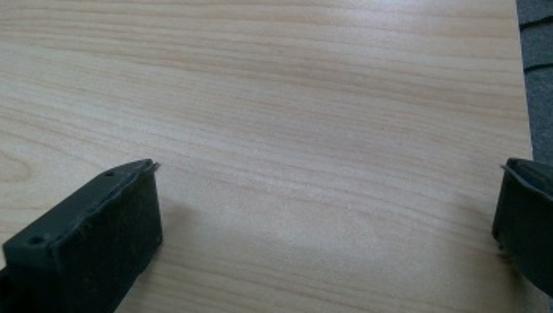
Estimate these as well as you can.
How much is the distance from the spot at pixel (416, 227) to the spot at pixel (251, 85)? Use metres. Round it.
Estimated: 0.07 m.

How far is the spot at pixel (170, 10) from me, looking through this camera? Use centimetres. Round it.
I'd estimate 14 cm.

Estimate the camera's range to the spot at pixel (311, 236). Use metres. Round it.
Depth: 0.10 m.

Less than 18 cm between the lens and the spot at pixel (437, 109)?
yes

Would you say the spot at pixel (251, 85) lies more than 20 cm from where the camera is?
no

